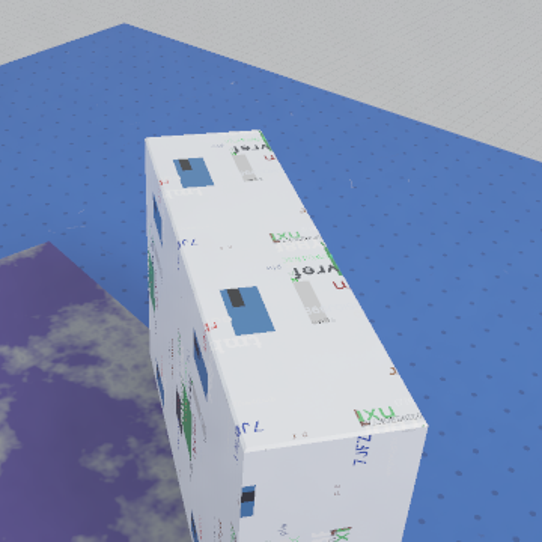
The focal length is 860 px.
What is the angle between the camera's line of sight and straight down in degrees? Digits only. 55
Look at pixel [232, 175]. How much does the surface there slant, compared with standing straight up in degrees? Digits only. 90
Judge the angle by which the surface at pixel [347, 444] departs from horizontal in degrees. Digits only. 89
